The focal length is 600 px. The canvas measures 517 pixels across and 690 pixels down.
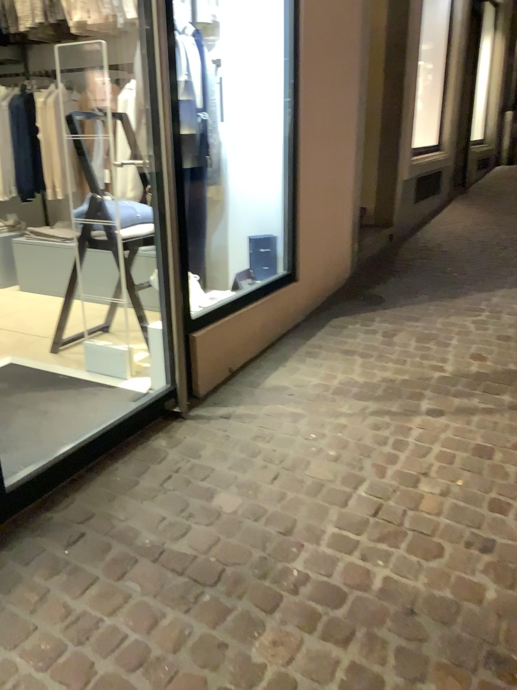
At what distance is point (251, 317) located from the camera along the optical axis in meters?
3.17

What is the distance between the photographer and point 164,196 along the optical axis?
2.39m

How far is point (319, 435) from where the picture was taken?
8.07 feet

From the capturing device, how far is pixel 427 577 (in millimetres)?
1736

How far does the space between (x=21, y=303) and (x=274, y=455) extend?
2.95m

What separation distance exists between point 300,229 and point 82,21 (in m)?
2.09

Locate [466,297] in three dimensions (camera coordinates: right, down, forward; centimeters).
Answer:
(140, -32, 403)

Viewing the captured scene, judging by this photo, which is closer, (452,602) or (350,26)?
(452,602)

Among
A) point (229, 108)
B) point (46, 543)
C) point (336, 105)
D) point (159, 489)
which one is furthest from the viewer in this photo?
point (336, 105)

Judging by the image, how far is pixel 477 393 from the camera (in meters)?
2.78

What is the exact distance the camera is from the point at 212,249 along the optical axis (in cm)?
408

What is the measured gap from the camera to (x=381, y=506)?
6.66ft

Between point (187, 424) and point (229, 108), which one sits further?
point (229, 108)

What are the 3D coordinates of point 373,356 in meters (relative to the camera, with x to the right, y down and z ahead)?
(0.61, 0.06, 3.18)

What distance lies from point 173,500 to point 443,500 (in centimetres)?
93

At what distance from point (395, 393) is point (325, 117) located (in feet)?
6.14

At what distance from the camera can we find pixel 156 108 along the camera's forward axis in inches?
90.3

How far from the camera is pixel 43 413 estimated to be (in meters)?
2.68

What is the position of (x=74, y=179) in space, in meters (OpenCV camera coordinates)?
(-1.41, -1.27, 4.55)

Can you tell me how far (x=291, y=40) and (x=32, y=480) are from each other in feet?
8.53

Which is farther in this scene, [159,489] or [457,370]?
[457,370]

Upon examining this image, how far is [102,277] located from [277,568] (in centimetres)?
348

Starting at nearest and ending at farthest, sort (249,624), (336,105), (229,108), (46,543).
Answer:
(249,624) < (46,543) < (229,108) < (336,105)
